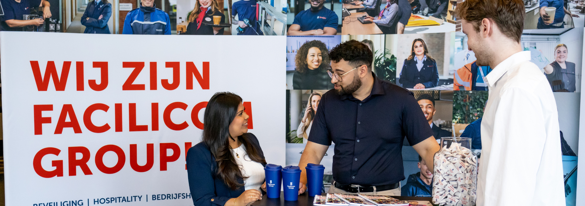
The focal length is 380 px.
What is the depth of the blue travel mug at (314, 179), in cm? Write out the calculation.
Edges: (315, 164), (314, 196)
Real size ~ 14.2 cm
Apparent size = sqrt((315 - 314)**2 + (196 - 164)**2) = 32 px
Depth = focal length * real size / apparent size = 380 * 14.2 / 32 = 168.6 cm
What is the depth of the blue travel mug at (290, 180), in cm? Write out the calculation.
Edges: (291, 165), (291, 200)
Real size ~ 14.7 cm
Apparent size = 200 - 165 = 35 px
Depth = focal length * real size / apparent size = 380 * 14.7 / 35 = 159.6 cm
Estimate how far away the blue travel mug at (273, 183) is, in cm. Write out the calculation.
Edges: (273, 164), (272, 198)
Real size ~ 14.6 cm
Apparent size = sqrt((273 - 272)**2 + (198 - 164)**2) = 34 px
Depth = focal length * real size / apparent size = 380 * 14.6 / 34 = 163.2 cm
